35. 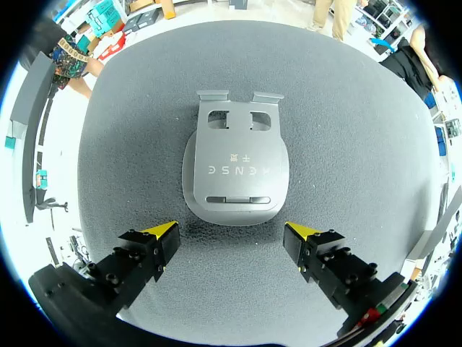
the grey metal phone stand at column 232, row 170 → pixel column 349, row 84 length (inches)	7.4
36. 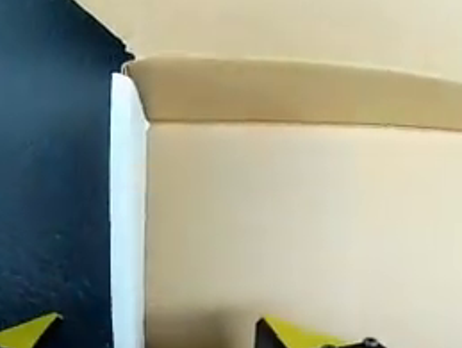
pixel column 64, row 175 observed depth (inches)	4.7
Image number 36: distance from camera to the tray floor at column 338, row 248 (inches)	5.0
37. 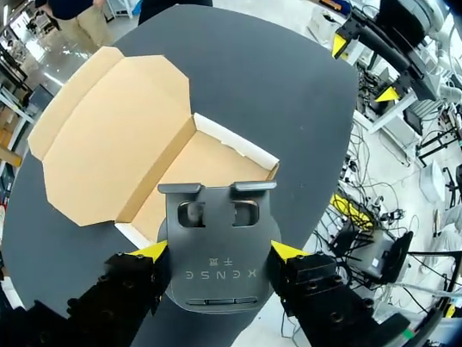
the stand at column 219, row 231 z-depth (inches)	3.7
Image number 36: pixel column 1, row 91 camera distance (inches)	4.7
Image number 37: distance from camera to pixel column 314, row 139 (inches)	11.5
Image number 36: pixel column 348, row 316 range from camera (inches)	4.9
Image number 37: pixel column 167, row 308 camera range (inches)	8.2
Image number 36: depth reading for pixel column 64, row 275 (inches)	4.5
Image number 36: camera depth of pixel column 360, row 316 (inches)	5.0
